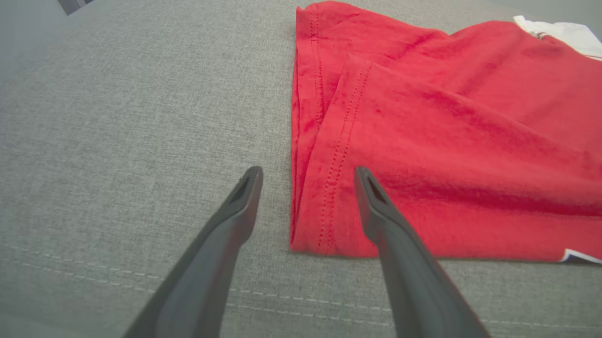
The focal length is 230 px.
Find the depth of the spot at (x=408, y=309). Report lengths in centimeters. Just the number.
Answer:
6
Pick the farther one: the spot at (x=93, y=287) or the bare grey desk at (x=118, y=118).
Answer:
bare grey desk at (x=118, y=118)
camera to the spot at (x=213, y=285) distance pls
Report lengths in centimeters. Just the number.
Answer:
6
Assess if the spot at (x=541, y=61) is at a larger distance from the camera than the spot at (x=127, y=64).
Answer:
Yes
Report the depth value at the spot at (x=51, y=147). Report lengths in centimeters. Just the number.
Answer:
12
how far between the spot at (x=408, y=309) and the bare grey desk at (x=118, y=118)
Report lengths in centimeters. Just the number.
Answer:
17
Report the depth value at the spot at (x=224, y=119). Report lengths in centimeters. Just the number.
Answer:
14
